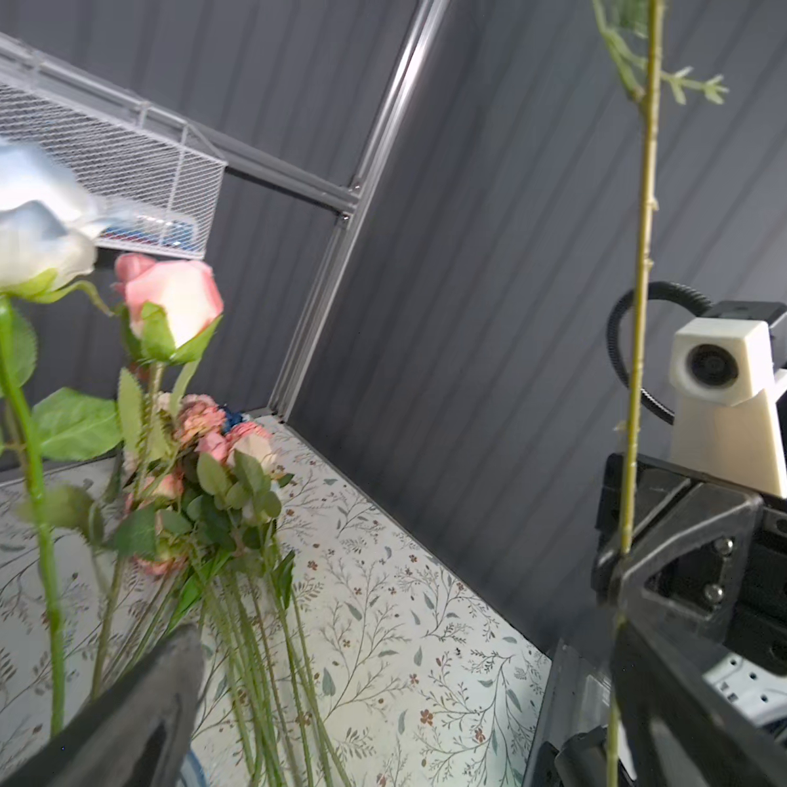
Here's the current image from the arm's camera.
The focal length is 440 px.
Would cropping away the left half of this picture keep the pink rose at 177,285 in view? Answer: no
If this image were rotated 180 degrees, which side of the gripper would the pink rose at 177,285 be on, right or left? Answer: right
